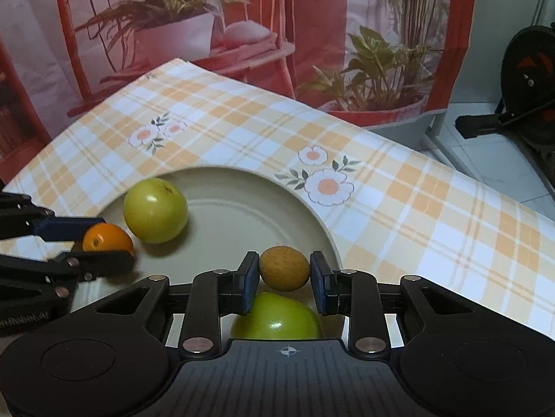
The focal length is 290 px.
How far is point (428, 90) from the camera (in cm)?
70.9
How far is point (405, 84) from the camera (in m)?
0.670
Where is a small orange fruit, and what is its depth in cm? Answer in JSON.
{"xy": [102, 237], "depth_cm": 16.7}
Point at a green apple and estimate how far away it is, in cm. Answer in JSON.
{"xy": [155, 207], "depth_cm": 18.0}
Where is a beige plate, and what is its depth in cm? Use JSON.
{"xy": [240, 212], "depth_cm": 21.3}
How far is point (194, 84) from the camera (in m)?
0.376
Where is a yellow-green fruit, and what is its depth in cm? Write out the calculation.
Position in the image: (283, 267)
Endpoints: (284, 246), (284, 291)
Apparent size = 291 - 246 = 45 px
Physical size ~ 2.2 cm
Distance from the camera = focal length * physical size / apparent size = 290 * 2.2 / 45 = 14.2 cm
